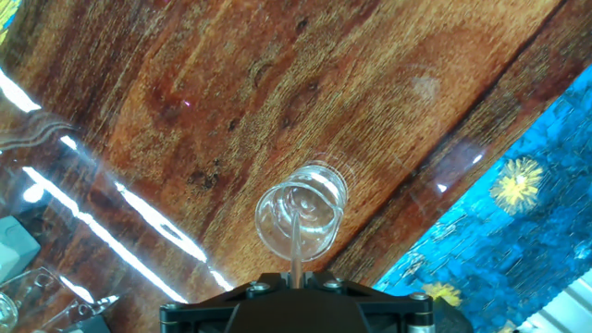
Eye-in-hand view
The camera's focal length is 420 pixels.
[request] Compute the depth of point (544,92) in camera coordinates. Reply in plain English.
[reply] The z-distance from the camera to point (544,92) is 450 mm.
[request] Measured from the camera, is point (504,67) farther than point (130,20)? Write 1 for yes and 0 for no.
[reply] 0
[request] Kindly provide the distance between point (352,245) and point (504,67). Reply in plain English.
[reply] Measured in 3D, the distance from point (352,245) to point (504,67) is 272 mm.
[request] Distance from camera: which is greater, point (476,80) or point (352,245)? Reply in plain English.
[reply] Of the two, point (476,80) and point (352,245), the farther is point (352,245).
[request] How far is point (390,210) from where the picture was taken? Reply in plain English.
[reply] Point (390,210) lies at roughly 517 mm from the camera.
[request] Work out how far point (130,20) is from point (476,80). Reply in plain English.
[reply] Measured in 3D, the distance from point (130,20) to point (476,80) is 431 mm.
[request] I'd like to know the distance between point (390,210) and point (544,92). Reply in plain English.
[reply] Taking depth into account, point (390,210) and point (544,92) are 211 mm apart.
